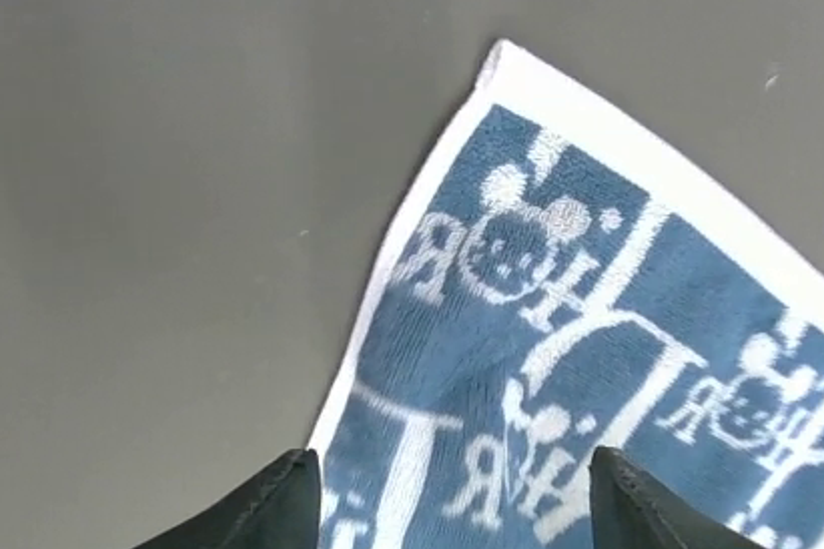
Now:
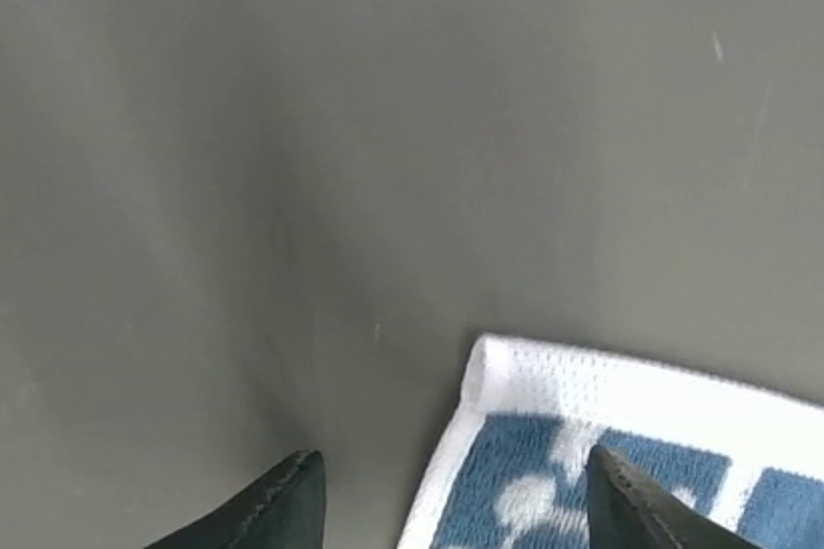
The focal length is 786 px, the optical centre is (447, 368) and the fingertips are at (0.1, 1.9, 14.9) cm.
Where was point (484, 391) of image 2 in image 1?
[494, 80]
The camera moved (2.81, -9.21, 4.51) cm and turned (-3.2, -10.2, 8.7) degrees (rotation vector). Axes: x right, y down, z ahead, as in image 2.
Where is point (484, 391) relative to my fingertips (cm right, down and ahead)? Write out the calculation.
Same point in image 1: (494, 80)
Lens distortion: small
Without the rotation = (494, 80) rotated by (3.2, 10.2, -8.7) degrees = (589, 7)
Shift in y = 7 - 391 = -384 px
Pixels from centre = 7 - 368 = -361 px
Depth = (focal length · move down - pixels from centre · move ahead) / shift = (786 · (-9.21) - (-361) · 4.51) / (-384) = (-7239.06 - (-1628.11)) / (-384) = -5610.95 / (-384) = 14.6 cm
Right of the camera = (x - centre x) · depth / focal length = (484 - 447) · 14.6 / 786 = 0.7 cm
Down from the camera = (y - centre y) · depth / focal length = (391 - 368) · 14.6 / 786 = 0.4 cm
From the fingertips = (right, down, depth) - fingertips = (0.7, 0.4, 14.6) - (0.1, 1.9, 14.9) = (0.6, -1.5, -0.3) cm
If I closed now, would that point be between the fingertips? maybe
